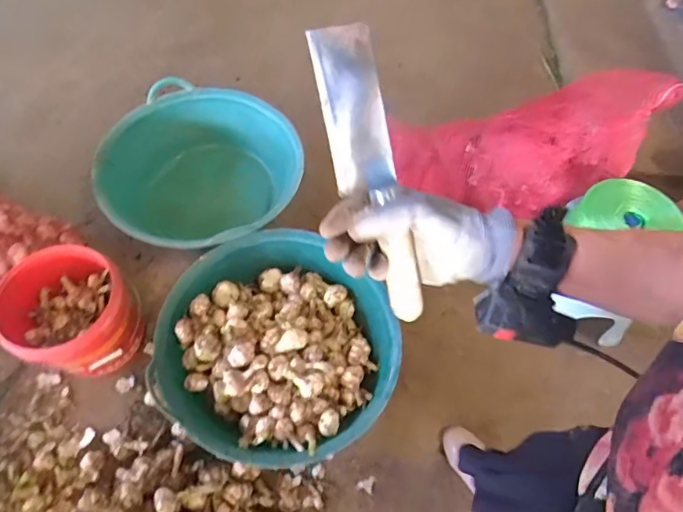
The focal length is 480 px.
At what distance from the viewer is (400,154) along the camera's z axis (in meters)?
1.424

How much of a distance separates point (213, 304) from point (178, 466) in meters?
0.390

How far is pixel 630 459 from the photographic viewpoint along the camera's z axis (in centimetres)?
22.3

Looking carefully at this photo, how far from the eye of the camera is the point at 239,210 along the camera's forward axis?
5.691 ft

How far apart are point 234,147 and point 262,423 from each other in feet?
3.058

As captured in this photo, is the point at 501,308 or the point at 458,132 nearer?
the point at 501,308

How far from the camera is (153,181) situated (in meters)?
1.607

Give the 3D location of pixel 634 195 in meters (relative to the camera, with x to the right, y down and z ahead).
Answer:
(0.724, -0.150, 1.195)

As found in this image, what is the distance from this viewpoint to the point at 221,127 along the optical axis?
159.1cm

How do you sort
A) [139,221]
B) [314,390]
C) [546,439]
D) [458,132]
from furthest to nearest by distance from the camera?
[139,221], [458,132], [314,390], [546,439]

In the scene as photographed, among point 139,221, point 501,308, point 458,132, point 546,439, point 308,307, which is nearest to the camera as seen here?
point 501,308

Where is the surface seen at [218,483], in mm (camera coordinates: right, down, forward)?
(-281, 518, 1102)

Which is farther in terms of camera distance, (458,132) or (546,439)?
(458,132)

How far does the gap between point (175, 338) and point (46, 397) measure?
372 mm

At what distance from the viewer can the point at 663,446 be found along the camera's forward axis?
212mm

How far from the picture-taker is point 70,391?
126.1 centimetres

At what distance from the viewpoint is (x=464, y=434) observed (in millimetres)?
1254

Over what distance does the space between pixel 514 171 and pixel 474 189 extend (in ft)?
0.418

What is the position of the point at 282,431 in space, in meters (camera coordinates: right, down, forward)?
(-0.132, 0.392, 1.079)

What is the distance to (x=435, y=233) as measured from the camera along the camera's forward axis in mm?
370

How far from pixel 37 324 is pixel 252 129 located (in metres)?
0.841

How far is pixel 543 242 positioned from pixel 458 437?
3.308ft

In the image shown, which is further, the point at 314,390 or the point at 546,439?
the point at 314,390
